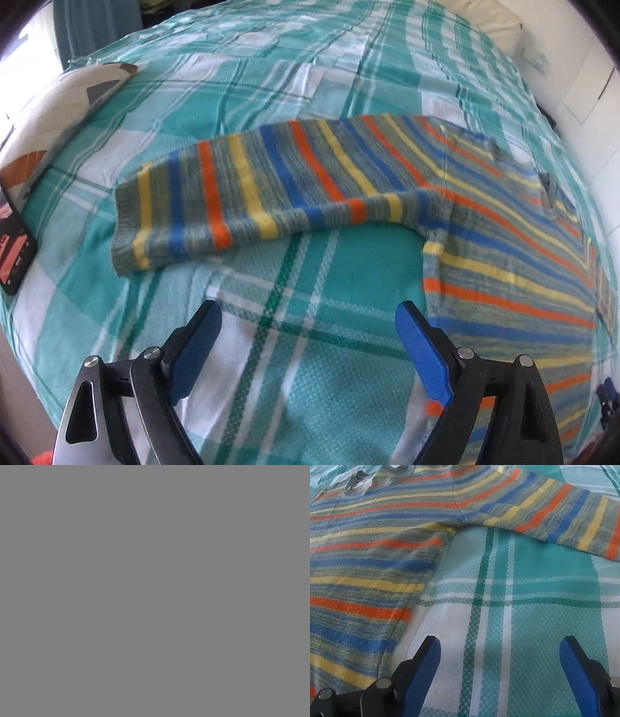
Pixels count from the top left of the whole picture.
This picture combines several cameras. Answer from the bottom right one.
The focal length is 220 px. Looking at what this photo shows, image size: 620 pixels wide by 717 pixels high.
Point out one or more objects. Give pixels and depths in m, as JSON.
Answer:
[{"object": "striped knit sweater", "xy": [331, 574], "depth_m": 0.202}]

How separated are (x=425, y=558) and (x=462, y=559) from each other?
3.5cm

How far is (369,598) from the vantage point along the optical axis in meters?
0.176

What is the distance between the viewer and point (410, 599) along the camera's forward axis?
0.174 meters

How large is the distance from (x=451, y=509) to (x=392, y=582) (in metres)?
0.113

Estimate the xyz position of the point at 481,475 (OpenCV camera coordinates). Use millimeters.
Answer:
(20, -172, 290)

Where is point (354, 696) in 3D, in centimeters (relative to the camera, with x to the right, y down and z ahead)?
(-4.9, 4.4, 7.6)

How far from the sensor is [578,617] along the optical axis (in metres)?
0.145

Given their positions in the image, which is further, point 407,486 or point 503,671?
point 407,486

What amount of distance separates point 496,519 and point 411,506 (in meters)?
0.117

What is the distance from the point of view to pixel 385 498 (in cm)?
28.7

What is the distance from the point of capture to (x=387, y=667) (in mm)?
144

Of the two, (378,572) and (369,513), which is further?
(369,513)

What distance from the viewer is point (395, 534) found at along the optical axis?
0.222 m

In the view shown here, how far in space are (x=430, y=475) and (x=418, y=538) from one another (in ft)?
0.513

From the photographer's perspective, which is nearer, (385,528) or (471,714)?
(471,714)

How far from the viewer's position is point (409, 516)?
0.242 meters

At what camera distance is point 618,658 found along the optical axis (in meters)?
0.119
